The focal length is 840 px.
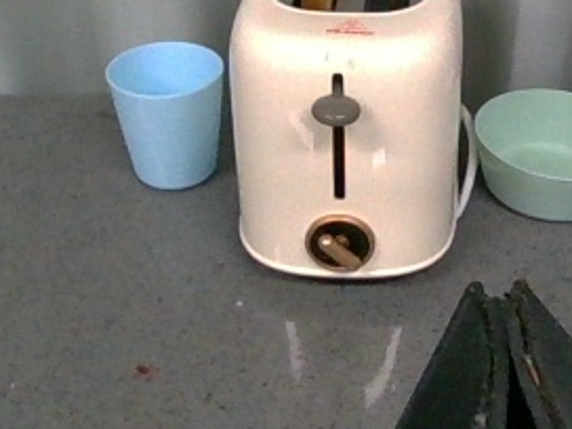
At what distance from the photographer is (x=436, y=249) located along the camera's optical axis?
505mm

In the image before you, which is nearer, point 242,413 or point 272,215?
point 242,413

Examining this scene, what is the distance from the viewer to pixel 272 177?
0.472 metres

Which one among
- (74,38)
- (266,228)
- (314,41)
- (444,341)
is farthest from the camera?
(74,38)

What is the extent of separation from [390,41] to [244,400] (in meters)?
0.202

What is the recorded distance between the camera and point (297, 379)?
46.6 centimetres

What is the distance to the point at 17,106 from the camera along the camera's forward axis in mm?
718

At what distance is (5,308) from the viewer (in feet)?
1.716

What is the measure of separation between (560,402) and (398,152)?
1.249 ft

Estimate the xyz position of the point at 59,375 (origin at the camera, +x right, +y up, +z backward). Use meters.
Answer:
(-0.118, -0.085, -0.479)

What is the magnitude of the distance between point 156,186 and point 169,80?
0.080 metres

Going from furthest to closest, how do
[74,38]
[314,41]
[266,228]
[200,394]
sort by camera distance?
[74,38]
[266,228]
[200,394]
[314,41]

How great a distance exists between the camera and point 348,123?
416 millimetres

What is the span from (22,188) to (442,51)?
0.332m

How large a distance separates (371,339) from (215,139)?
200 mm

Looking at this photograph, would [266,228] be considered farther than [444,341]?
Yes

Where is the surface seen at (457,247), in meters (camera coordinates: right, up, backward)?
(0.113, -0.022, -0.549)

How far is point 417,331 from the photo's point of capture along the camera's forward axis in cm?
49.0

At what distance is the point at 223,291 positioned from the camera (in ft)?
1.725

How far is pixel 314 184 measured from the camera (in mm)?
466

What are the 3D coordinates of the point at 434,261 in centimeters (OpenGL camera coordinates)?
(9.6, -3.0, -53.8)

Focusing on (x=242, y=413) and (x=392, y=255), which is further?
(x=392, y=255)

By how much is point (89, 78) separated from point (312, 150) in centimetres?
33.9
